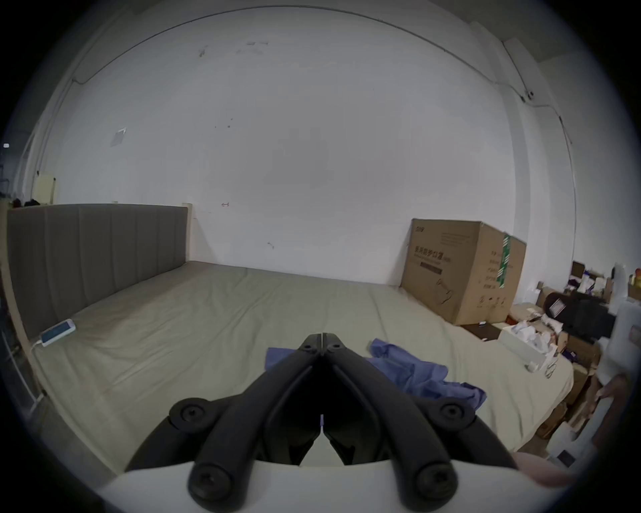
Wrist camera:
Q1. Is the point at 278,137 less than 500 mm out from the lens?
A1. No

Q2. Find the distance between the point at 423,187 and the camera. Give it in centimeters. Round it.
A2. 118

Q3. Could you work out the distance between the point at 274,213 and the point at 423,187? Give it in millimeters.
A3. 1046

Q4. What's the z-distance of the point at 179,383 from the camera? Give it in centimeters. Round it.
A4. 26

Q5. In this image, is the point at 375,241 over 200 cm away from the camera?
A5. No

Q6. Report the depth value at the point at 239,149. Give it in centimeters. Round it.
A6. 103

